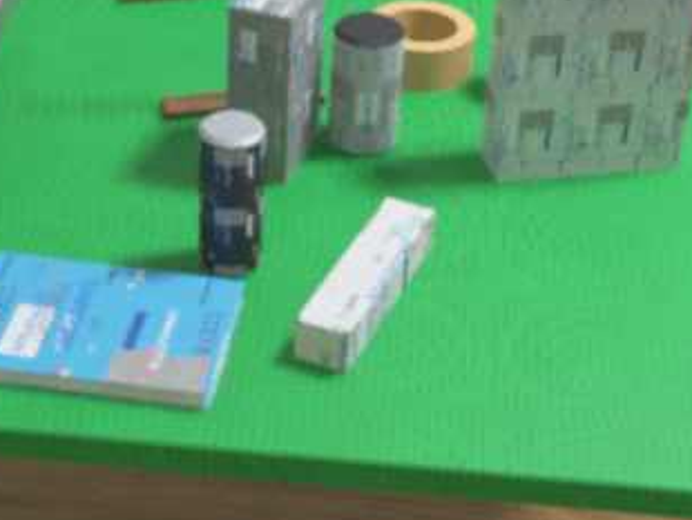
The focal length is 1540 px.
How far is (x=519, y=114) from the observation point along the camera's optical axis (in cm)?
138.1

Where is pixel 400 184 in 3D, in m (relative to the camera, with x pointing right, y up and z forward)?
(0.050, 0.069, 1.410)

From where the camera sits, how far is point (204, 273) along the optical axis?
4.214ft

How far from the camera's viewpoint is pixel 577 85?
137.6 cm

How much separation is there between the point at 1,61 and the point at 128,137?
198 millimetres

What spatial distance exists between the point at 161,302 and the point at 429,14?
0.527 metres

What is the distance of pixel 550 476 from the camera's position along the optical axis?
1.109 meters

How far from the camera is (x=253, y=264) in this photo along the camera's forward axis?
4.195ft

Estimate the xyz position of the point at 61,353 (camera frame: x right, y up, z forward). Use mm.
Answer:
(-214, -70, 1167)

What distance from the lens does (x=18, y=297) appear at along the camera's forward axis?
4.002ft

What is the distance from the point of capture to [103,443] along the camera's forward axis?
3.678 ft

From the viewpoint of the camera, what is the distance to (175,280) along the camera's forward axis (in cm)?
124.9

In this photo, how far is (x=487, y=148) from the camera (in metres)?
1.437

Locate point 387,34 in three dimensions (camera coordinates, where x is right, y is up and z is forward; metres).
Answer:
(0.037, 0.203, 1.386)
